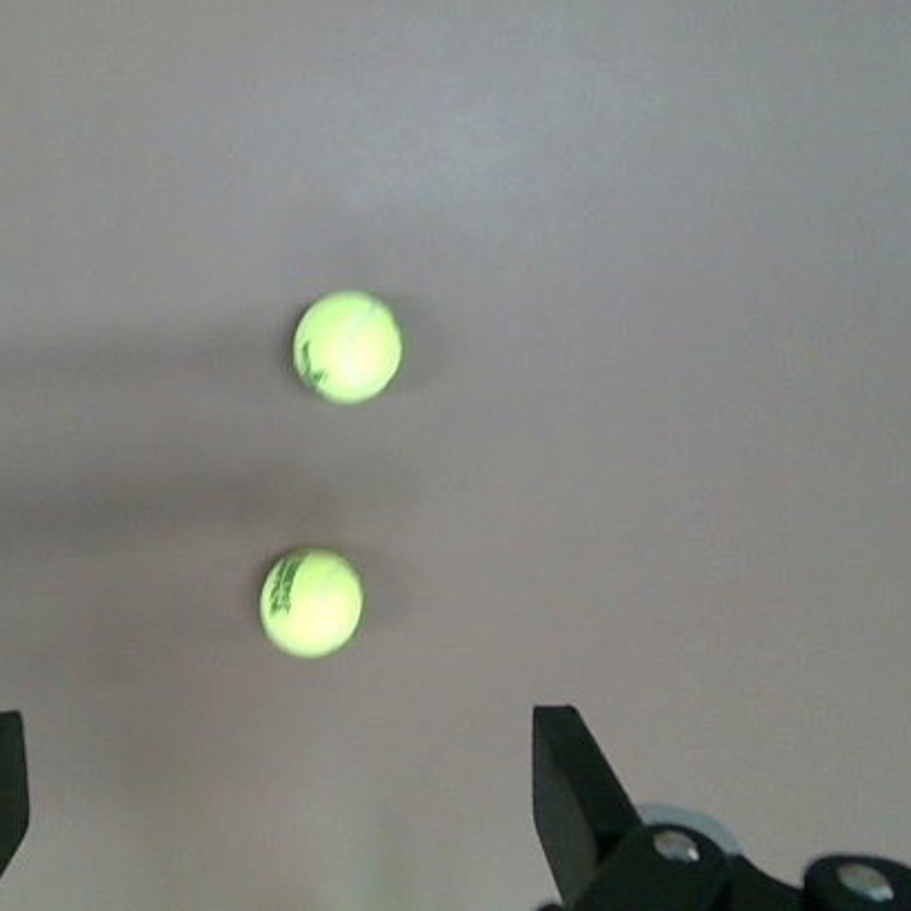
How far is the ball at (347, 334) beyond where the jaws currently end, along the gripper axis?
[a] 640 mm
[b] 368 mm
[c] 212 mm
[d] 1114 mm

b

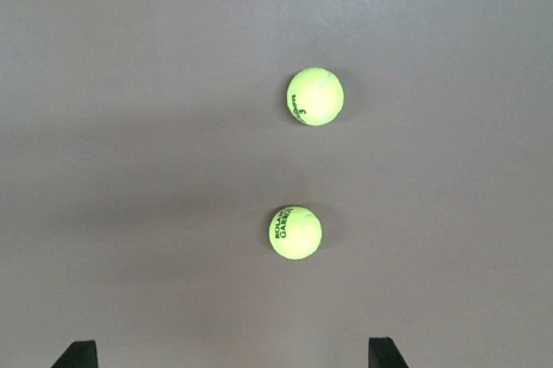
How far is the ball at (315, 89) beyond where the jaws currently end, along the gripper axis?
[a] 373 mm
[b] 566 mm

a

